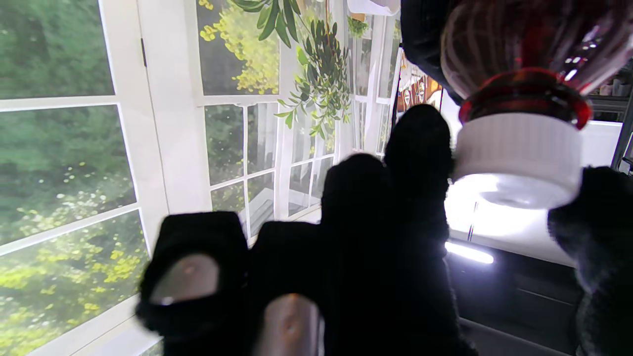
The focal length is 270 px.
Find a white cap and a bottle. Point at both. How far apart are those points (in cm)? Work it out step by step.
White cap: at (517, 154), depth ≈ 9.1 cm
Bottle: at (532, 51), depth ≈ 9.8 cm
Gap across the image ≈ 4.0 cm
Depth gap = 9.8 - 9.1 = 0.7 cm
Distance = √(gap across the image² + depth gap²) = √(4.0² + 0.7²) = 4.1 cm
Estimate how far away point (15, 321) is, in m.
0.351
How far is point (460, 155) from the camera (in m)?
0.104
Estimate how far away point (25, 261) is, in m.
0.345
